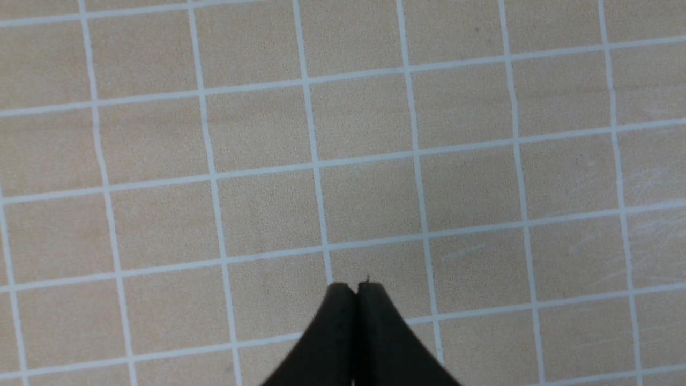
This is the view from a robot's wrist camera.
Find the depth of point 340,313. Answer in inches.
3.8 inches.
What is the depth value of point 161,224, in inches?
8.7 inches.
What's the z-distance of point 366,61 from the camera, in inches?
8.8 inches.
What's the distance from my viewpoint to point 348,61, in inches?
8.8 inches.
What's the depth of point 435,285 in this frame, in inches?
9.0 inches.
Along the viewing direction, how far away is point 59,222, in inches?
8.6 inches.
